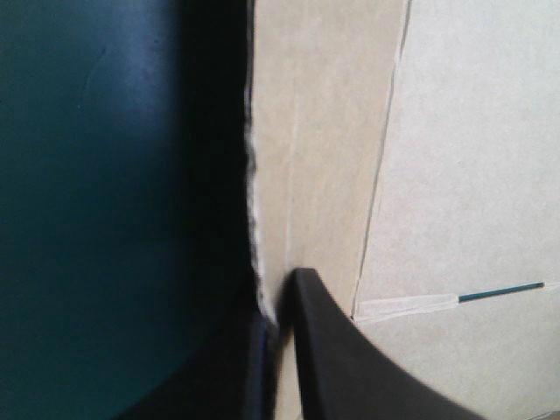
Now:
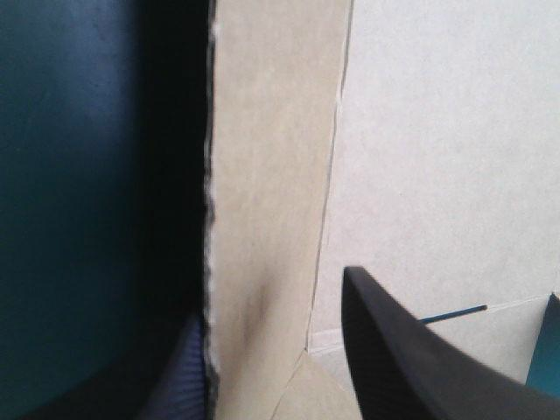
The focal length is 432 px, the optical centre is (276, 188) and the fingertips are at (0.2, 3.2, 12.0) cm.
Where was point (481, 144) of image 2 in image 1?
[549, 112]
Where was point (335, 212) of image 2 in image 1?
[388, 179]
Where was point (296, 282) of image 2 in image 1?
[341, 247]
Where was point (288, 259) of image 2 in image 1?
[332, 222]
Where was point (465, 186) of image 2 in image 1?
[529, 156]
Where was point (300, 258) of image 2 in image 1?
[346, 223]
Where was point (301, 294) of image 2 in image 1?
[347, 261]
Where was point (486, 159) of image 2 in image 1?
[553, 128]
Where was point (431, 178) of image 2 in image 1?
[493, 146]
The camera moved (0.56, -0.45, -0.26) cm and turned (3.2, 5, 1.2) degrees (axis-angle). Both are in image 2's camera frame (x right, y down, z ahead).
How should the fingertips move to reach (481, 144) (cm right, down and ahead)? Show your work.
Same point in image 1: (549, 112)
Lens distortion: small, but the point shifts too little to triangulate reliably
Depth ≈ 22.0 cm
Right of the camera = (x - centre x) × depth / focal length = (481 - 276) × 22.0 / 432 = 10.4 cm
Down from the camera = (y - centre y) × depth / focal length = (144 - 188) × 22.0 / 432 = -2.2 cm
Offset = (right, down, depth) - fingertips = (10.4, -2.2, 22.0) - (0.2, 3.2, 12.0) = (10.2, -5.4, 10.0) cm
Between the fingers? no
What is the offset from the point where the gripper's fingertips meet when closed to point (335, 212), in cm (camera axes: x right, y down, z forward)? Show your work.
Same point in image 1: (388, 179)
Lens distortion: small
With the camera's turn undone = (388, 179) rotated by (-3.2, -5, -1.2) degrees = (349, 201)
Disparity in x = 349 - 335 = 14 px
Pixels from centre = 349 - 276 = 73 px
Depth = (focal length × move right - pixels from centre × move ahead) / disparity = (432 × 0.56 - 73 × (-0.26)) / 14 = (241.92 - (-18.98)) / 14 = 260.9 / 14 = 18.6 cm
Right of the camera = (x - centre x) × depth / focal length = (335 - 276) × 18.6 / 432 = 2.5 cm
Down from the camera = (y - centre y) × depth / focal length = (212 - 188) × 18.6 / 432 = 1.0 cm
Offset = (right, down, depth) - fingertips = (2.5, 1.0, 18.6) - (0.2, 3.2, 12.0) = (2.3, -2.2, 6.6) cm
Between the fingers? no
